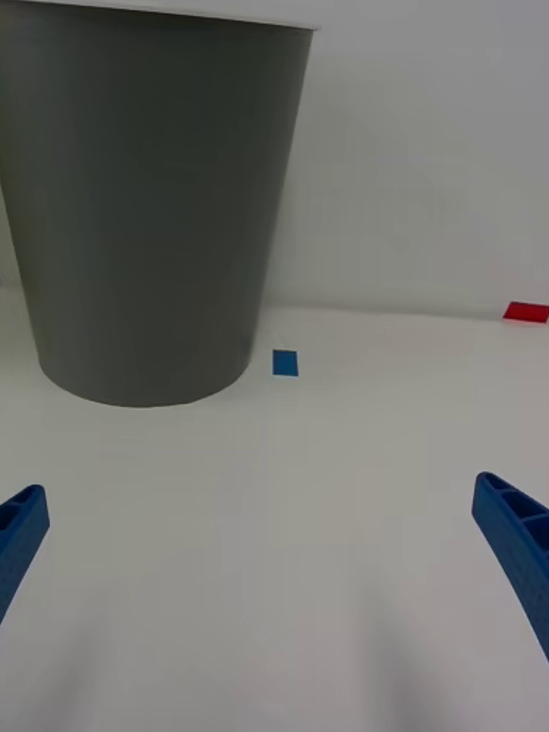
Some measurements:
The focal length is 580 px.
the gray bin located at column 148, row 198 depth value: 296 millimeters
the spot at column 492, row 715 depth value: 229 millimeters
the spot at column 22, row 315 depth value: 468 millimeters
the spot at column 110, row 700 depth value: 217 millimeters
